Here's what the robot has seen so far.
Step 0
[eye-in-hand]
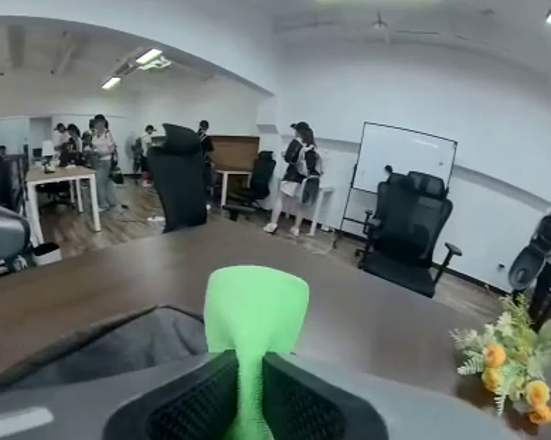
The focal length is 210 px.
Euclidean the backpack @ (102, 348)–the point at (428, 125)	3.52 m
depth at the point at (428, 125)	2.50 m
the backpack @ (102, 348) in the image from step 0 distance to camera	0.16 m
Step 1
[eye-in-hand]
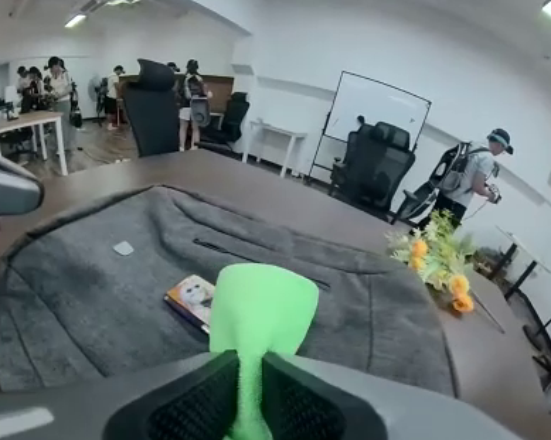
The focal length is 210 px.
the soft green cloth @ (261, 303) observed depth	0.11 m
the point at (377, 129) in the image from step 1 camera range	1.71 m
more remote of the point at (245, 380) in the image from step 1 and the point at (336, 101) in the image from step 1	the point at (336, 101) in the image from step 1
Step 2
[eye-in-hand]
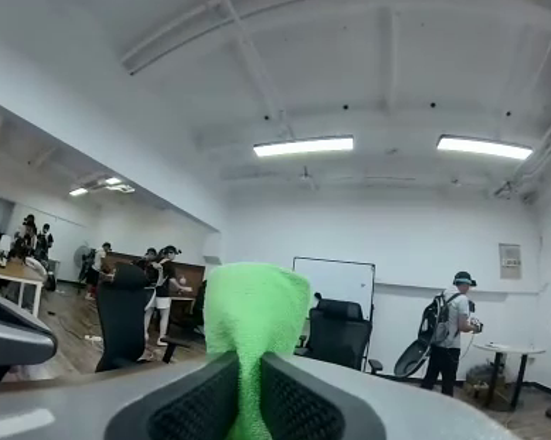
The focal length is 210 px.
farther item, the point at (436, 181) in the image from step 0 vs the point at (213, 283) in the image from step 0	the point at (436, 181) in the image from step 0
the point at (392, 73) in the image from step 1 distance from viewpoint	2.52 m
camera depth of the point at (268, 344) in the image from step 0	0.10 m
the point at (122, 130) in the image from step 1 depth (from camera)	4.30 m
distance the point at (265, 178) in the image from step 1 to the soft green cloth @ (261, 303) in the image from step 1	0.59 m
